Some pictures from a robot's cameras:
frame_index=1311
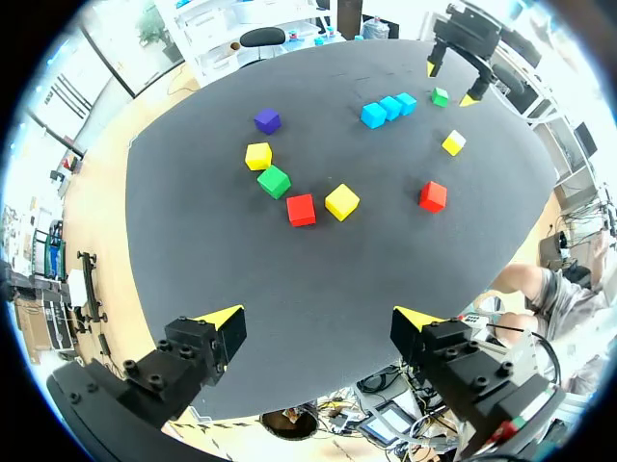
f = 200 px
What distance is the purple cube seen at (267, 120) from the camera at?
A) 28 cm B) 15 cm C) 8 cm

A

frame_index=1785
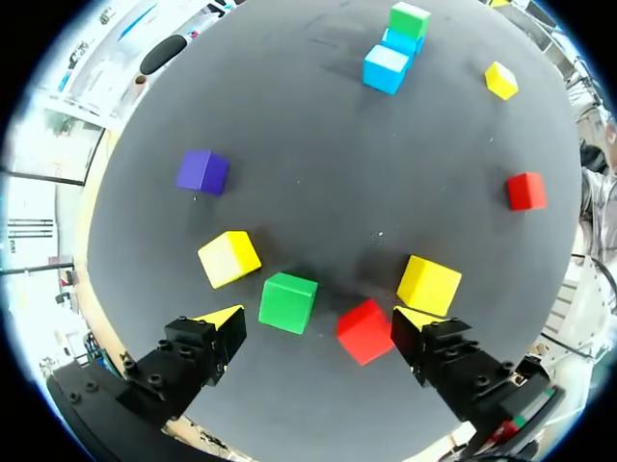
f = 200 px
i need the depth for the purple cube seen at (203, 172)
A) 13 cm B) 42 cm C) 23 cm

A

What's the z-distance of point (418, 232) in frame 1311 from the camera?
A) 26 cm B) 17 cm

A

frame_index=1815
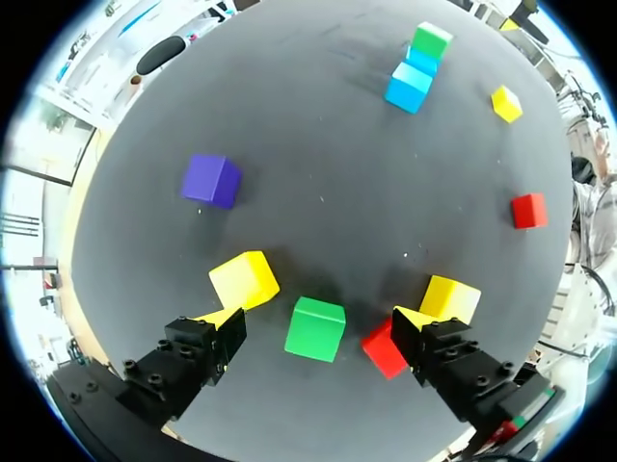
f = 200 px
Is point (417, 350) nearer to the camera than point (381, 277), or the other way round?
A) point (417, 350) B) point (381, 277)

A

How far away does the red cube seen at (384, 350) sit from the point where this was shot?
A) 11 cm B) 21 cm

A

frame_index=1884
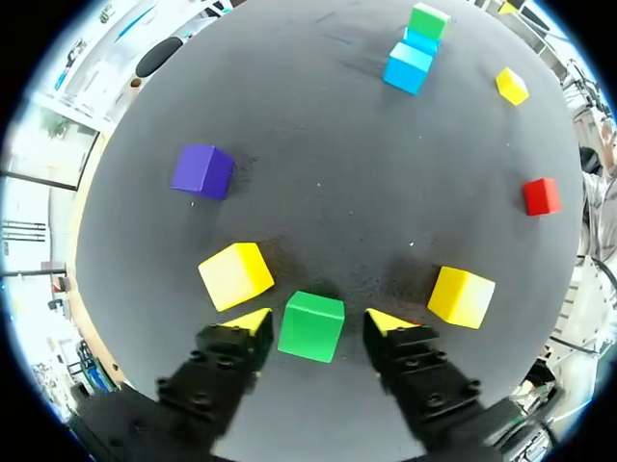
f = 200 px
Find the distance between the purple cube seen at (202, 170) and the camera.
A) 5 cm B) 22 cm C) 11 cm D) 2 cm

C

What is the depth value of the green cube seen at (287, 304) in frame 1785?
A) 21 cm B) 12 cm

B

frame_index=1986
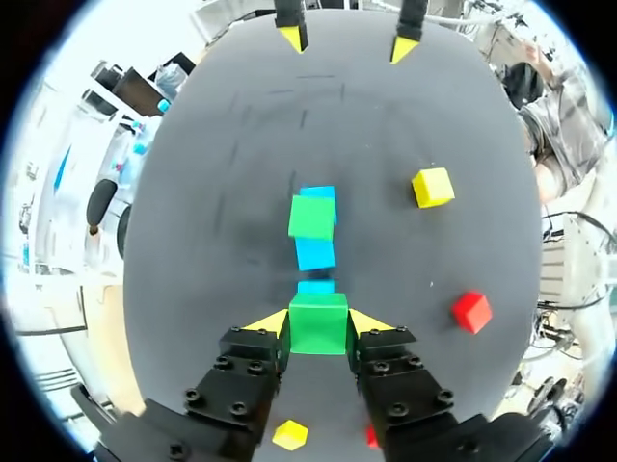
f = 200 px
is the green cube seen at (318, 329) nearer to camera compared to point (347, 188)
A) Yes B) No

A

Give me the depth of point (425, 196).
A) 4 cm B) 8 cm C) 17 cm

C

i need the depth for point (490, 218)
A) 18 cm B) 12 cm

A

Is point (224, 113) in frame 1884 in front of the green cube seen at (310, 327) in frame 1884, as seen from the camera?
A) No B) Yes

A

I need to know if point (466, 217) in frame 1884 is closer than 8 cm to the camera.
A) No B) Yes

A

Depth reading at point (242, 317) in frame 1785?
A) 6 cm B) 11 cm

B

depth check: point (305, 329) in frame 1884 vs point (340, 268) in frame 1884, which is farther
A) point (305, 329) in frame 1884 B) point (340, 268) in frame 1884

B

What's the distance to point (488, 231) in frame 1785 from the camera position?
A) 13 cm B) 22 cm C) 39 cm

A

